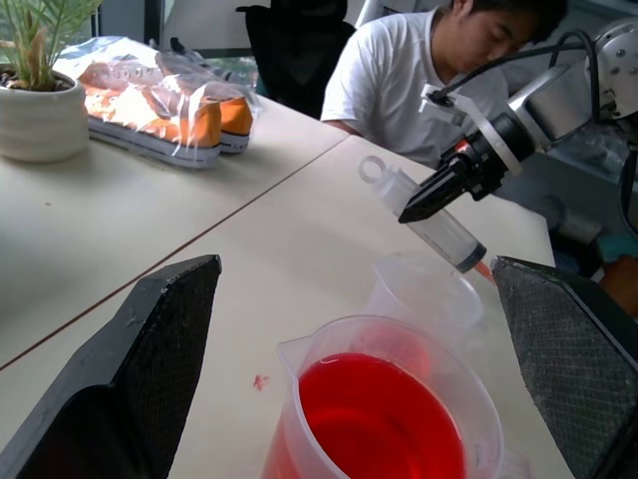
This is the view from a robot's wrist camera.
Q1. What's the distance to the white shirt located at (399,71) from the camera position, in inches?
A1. 35.4 inches

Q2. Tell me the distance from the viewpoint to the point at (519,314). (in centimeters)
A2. 8.8 centimeters

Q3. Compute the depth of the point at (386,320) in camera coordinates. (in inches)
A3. 7.9 inches

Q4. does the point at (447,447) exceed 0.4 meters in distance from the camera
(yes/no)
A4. no

